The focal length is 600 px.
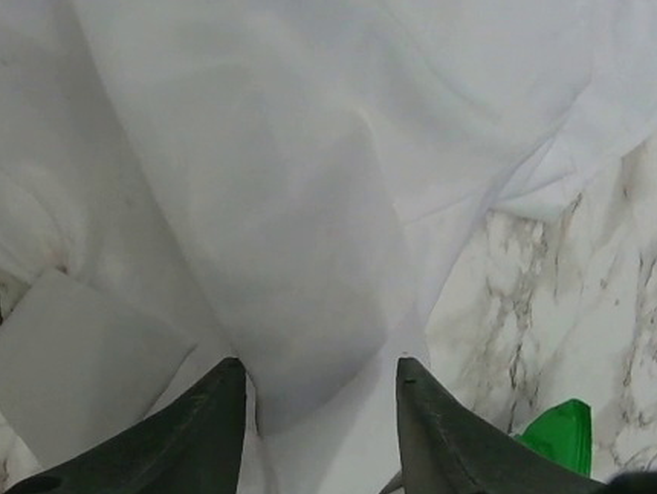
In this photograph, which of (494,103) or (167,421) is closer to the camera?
(167,421)

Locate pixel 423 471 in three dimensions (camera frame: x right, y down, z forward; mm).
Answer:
(16, 37, 96)

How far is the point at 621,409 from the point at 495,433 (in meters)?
0.36

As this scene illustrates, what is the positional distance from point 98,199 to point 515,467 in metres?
0.19

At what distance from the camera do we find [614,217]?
0.33 m

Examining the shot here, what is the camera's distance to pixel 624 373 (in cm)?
38.8

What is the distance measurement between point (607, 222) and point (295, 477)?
23.8 centimetres

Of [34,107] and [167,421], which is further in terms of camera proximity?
[34,107]

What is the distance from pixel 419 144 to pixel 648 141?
0.17 meters

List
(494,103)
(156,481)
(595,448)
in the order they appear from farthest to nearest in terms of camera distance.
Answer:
1. (595,448)
2. (494,103)
3. (156,481)

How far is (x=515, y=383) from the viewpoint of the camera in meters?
0.35

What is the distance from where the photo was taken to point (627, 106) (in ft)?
1.01

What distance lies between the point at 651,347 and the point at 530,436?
134 millimetres

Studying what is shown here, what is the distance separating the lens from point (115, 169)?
219 mm

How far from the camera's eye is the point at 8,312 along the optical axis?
0.22m

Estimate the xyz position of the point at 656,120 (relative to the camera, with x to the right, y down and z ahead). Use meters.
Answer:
(0.175, -0.068, 0.320)

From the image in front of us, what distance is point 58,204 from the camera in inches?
8.61

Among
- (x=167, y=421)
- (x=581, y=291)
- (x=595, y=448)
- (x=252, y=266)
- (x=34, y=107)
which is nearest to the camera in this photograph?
(x=167, y=421)

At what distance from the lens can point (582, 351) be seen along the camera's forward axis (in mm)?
363

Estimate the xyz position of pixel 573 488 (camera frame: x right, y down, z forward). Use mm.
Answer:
(29, 29, 69)

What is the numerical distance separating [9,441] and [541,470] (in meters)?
0.23

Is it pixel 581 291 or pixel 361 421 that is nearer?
pixel 361 421

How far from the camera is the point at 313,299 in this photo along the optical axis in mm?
182
